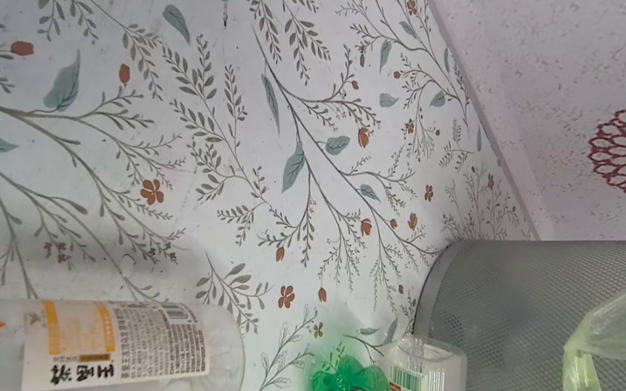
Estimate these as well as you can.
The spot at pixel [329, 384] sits 0.322m from the camera.
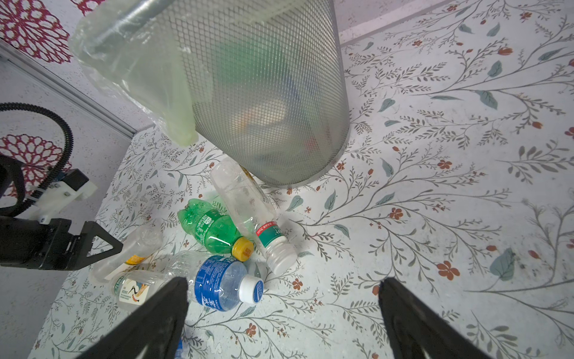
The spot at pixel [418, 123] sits 0.312m from the camera.
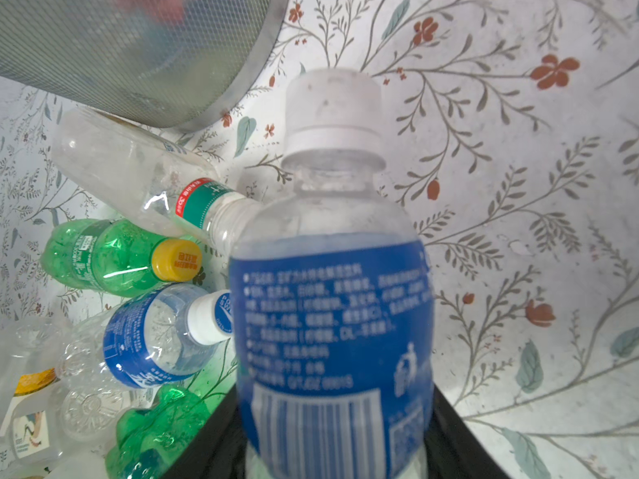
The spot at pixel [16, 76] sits 0.177m from the camera.
